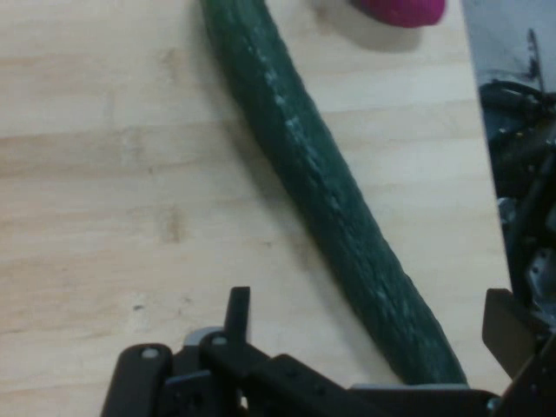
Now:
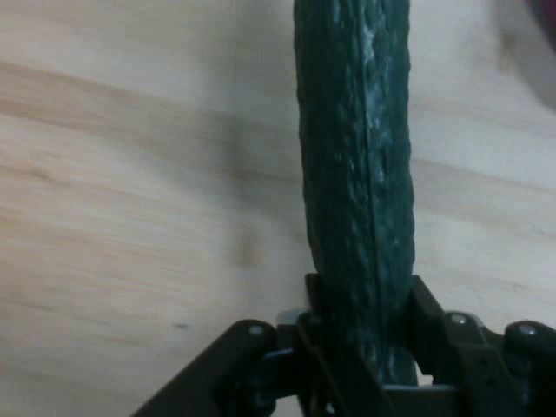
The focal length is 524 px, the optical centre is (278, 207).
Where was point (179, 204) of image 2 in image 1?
[113, 210]
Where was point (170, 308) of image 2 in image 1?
[133, 296]
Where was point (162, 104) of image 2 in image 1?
[74, 137]
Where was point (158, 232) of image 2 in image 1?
[103, 238]
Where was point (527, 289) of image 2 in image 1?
[404, 185]
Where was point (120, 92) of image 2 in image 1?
[37, 139]
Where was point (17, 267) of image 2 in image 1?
out of view
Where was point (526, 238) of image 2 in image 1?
[388, 148]
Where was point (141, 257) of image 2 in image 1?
[95, 263]
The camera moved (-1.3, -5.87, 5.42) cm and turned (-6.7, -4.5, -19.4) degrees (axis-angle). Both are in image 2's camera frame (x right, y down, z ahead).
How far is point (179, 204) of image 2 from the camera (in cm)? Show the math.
Same point in image 1: (113, 210)
Lens distortion: small
With the camera's turn undone = (113, 210) rotated by (6.7, 4.5, 19.4) degrees = (173, 102)
Shift in y = 102 - 204 = -102 px
Pixels from centre = 102 - 207 = -105 px
Depth = (focal length * move down - pixels from centre * move ahead) / shift = (524 * (-5.87) - (-105) * 5.42) / (-102) = (-3075.88 - (-569.1)) / (-102) = -2506.78 / (-102) = 24.6 cm
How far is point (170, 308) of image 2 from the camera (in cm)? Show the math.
Same point in image 1: (133, 296)
Lens distortion: small
With the camera's turn undone = (133, 296) rotated by (6.7, 4.5, 19.4) degrees = (166, 189)
Shift in y = 189 - 308 = -119 px
Pixels from centre = 189 - 207 = -18 px
Depth = (focal length * move down - pixels from centre * move ahead) / shift = (524 * (-5.87) - (-18) * 5.42) / (-119) = (-3075.88 - (-97.56)) / (-119) = -2978.32 / (-119) = 25.0 cm
